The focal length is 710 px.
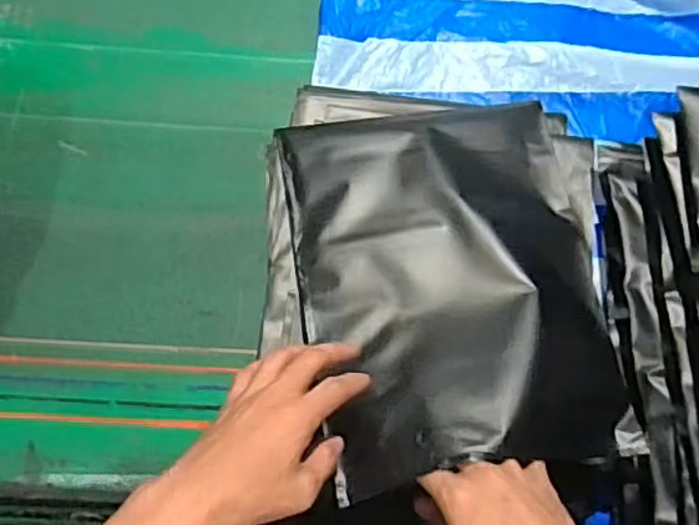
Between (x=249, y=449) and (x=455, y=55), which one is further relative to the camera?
(x=455, y=55)

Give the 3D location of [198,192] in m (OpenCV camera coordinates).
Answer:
(-0.140, -0.065, 0.665)

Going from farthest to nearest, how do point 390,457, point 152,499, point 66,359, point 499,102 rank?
point 499,102 > point 66,359 > point 390,457 > point 152,499

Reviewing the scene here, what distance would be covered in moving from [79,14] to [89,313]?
0.31 m

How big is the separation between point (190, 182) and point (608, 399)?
411 millimetres

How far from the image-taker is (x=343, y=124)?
676 mm

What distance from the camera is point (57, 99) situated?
2.258 feet

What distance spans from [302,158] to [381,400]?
244 millimetres

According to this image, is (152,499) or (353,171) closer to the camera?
(152,499)

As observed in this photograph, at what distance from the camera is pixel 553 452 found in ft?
1.72

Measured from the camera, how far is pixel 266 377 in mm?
489

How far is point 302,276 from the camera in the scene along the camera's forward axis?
2.022ft

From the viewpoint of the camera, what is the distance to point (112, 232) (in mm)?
645

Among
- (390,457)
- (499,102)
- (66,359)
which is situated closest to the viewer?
(390,457)

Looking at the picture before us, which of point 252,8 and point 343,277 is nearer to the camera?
point 343,277

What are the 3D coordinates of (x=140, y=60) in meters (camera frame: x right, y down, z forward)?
(-0.208, -0.200, 0.708)

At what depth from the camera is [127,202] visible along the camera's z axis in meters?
0.66

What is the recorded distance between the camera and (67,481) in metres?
0.57

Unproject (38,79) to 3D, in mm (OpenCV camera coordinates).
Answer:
(-303, -178, 696)

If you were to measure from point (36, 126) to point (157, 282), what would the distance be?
7.70 inches

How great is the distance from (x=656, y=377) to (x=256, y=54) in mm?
482

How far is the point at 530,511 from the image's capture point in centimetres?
45.5

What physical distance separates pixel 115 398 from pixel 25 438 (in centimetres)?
7.4
